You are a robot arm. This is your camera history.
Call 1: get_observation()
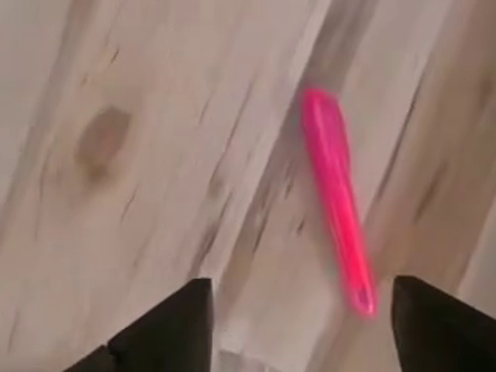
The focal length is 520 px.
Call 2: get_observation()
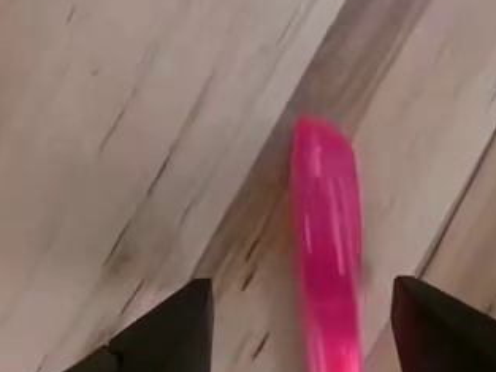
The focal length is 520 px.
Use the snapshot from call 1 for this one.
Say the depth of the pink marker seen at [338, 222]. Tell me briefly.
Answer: Close to 19.6 cm.
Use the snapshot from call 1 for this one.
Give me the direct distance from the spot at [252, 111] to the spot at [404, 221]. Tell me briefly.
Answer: I'd say 7.4 cm.
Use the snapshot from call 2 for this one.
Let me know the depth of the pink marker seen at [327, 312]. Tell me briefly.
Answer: Close to 11.0 cm.
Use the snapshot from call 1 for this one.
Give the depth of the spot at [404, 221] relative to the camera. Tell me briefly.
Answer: Estimated at 20.0 cm.
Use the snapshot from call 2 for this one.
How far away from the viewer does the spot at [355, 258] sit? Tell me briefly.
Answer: About 11.2 cm from the camera.
